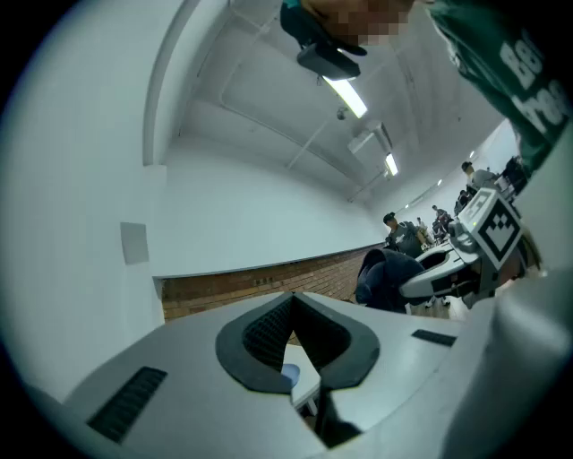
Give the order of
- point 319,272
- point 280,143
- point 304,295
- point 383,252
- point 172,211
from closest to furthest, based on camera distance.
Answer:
point 304,295, point 383,252, point 172,211, point 319,272, point 280,143

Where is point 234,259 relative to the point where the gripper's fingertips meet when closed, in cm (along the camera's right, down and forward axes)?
(-44.8, 20.2, 90.7)

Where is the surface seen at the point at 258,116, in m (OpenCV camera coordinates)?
(-0.493, -1.782, 1.761)

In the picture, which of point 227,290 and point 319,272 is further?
point 319,272

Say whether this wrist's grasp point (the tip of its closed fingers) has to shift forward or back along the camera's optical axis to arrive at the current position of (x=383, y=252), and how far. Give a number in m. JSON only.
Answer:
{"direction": "forward", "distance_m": 0.074}

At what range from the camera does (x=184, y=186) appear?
1070mm

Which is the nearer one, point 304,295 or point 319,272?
point 304,295

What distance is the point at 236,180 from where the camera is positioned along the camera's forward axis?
1.55 m

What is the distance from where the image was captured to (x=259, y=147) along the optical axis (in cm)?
218.9

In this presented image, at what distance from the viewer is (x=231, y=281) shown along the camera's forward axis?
103.8cm

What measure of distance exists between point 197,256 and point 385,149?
408.4 centimetres

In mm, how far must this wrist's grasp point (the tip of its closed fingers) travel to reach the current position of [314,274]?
1661

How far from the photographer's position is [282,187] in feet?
6.77

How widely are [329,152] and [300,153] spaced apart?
2.476 ft

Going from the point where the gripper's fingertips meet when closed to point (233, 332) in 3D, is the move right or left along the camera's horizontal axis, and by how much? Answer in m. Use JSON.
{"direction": "left", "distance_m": 0.037}

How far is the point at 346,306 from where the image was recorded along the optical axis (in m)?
0.08

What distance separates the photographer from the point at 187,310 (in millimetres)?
720

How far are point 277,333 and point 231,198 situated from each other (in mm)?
1449

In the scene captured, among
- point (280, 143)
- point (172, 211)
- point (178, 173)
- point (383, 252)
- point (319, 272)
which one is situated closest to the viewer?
point (383, 252)

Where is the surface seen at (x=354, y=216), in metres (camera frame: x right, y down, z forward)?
(1.787, -0.304, 3.443)

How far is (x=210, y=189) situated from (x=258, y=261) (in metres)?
0.87

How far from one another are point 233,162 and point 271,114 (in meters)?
1.06

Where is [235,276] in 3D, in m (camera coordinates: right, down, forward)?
(-0.460, 0.423, 1.081)

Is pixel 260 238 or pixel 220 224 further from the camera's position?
pixel 260 238

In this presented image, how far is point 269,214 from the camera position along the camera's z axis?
61.03 inches

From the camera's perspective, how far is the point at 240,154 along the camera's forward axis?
6.358ft

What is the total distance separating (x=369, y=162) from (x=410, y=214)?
9.745 ft
